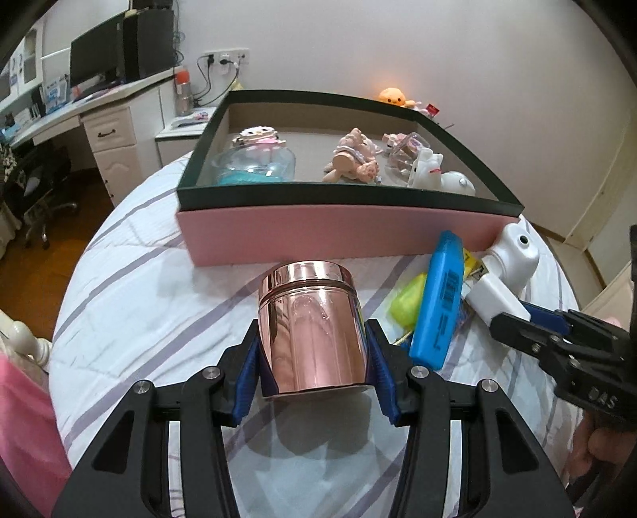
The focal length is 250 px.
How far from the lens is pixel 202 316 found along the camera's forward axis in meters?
0.127

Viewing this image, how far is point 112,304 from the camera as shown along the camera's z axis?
0.384 feet

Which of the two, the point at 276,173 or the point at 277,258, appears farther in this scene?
the point at 276,173

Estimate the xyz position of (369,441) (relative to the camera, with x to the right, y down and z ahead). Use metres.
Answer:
(0.028, 0.089, 0.096)

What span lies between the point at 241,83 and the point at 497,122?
1.588m

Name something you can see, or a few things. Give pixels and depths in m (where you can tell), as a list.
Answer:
- pink box (339,235): 0.152 m
- glass bottle (255,165)
- rose-gold metal tin (313,331): 0.086 m

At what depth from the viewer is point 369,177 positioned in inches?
7.42

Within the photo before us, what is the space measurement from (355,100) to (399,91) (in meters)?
0.970

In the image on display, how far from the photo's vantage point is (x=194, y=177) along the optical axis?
0.440ft

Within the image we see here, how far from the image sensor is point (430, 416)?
5.3 cm

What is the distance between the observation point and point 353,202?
134mm

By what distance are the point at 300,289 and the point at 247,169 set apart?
147 mm

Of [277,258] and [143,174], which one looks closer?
[277,258]

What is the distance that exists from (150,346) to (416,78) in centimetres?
149.7

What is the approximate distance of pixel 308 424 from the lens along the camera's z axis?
3.93 inches

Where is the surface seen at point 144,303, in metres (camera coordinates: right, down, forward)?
(-0.103, 0.025, 0.123)

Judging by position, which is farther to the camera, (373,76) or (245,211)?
(373,76)

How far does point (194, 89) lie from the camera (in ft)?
3.260
